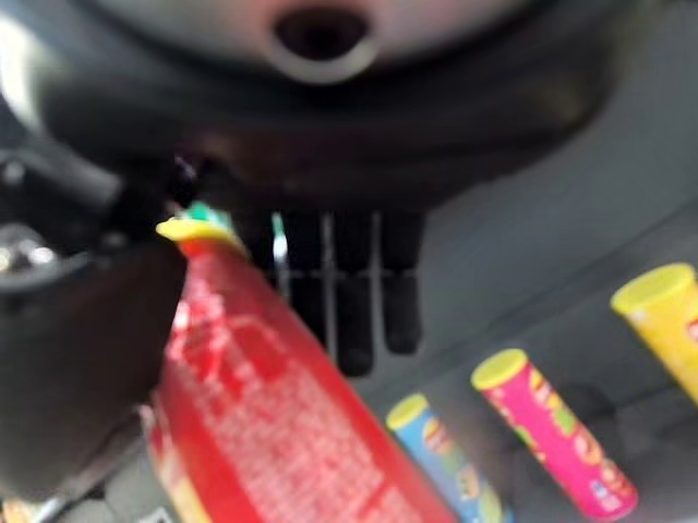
**Work out how far the surface at <91, 472> is from the camera's viewpoint. (Unit: centimetres)**
7.6 cm

**what depth is the surface at <420, 208> at
(Unit: centimetres)**
7.3 cm

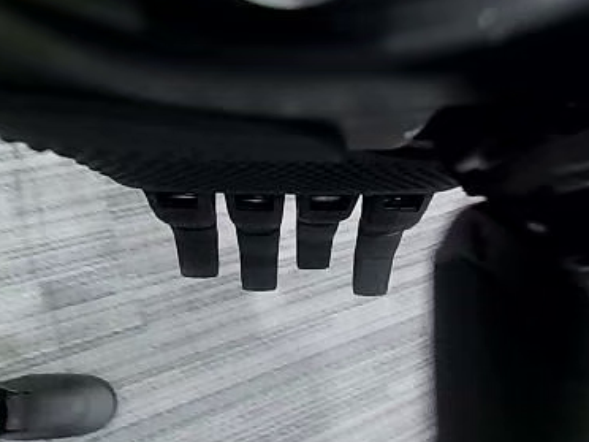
**Work out how far the surface at <121, 438> is from the camera's viewpoint. (Unit: centimetres)**
53.0 cm

**what depth is the surface at <252, 187> at
(Unit: centimetres)**
9.4 cm

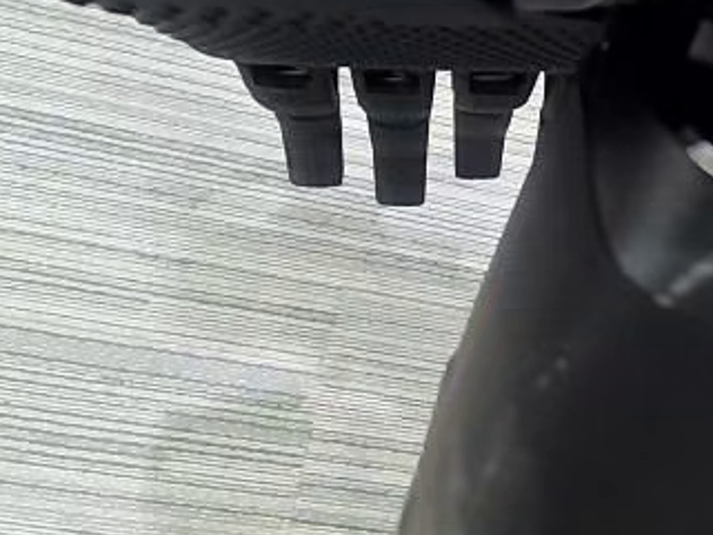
**Work out how far the surface at <609, 14> is from the camera's viewpoint. (Unit: centimetres)**
6.0 cm

**what depth is the surface at <154, 278> at
(Unit: centimetres)**
61.7 cm

